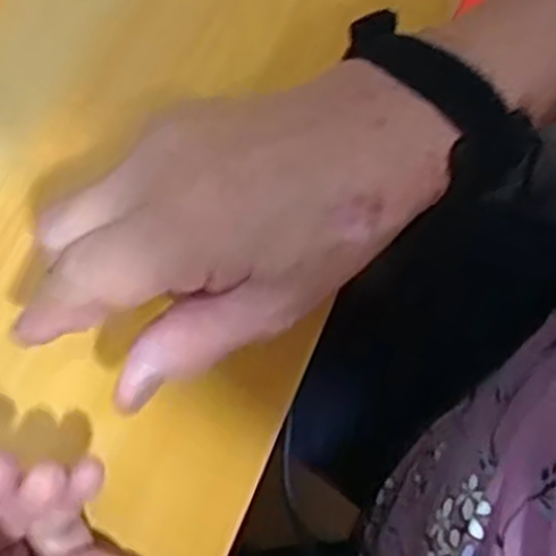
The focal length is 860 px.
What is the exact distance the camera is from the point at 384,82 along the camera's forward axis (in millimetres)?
292

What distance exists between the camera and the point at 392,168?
278 mm

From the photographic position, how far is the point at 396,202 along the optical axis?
0.280m

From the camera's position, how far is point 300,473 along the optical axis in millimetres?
525

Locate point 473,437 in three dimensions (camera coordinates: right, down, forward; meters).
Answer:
(0.085, 0.068, 0.395)

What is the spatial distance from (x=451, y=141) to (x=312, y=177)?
0.052 m

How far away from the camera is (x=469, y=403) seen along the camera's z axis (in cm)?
42.6

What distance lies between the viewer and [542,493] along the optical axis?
35.1 centimetres

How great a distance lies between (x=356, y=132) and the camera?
0.277 m

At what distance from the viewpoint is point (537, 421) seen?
0.362 meters

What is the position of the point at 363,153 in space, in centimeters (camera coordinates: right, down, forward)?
(2.7, -4.0, 27.5)

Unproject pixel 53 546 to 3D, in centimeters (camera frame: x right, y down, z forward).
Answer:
(-7.9, 9.3, 31.1)

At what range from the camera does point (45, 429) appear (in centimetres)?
34.7
